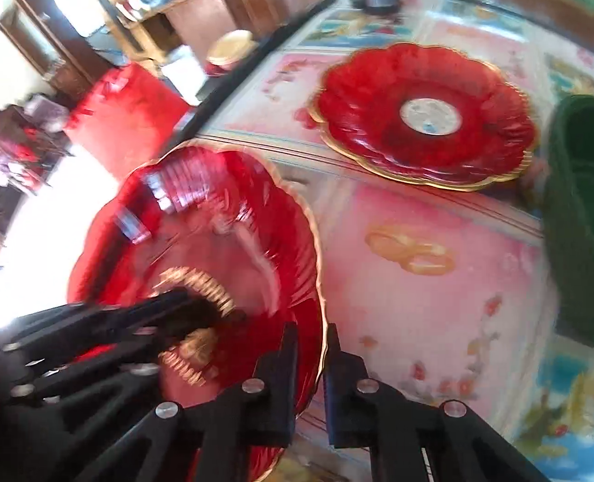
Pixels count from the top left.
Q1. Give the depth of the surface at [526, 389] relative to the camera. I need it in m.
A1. 0.10 m

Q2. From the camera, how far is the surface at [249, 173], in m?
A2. 0.15 m

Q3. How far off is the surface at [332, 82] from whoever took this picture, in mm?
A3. 200 mm

